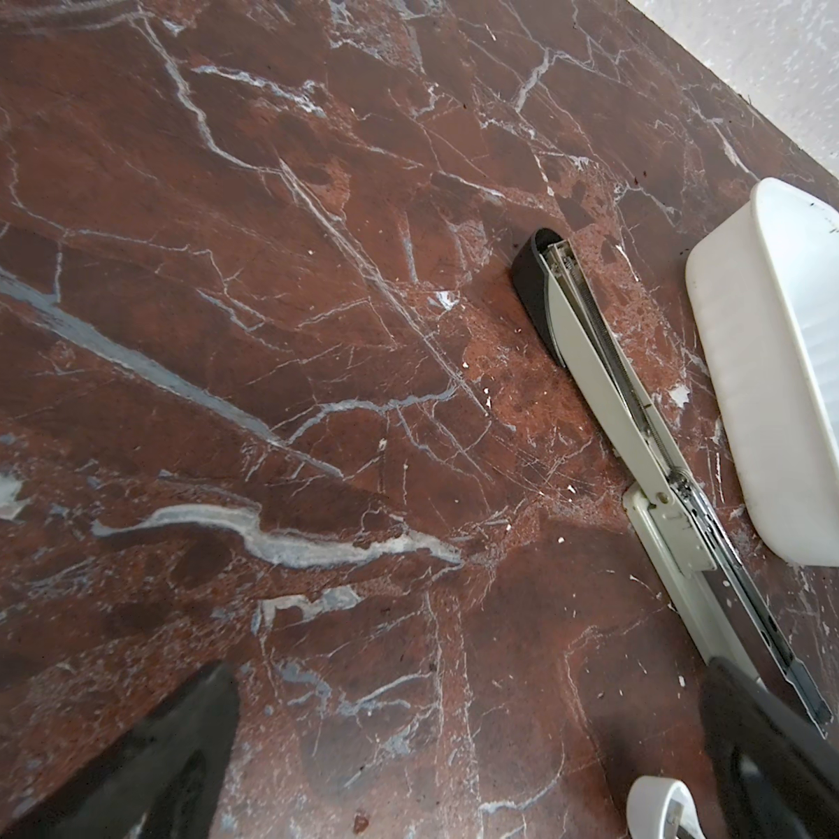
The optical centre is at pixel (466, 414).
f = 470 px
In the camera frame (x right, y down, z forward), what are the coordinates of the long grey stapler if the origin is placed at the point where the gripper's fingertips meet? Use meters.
(0.106, -0.004, 0.148)
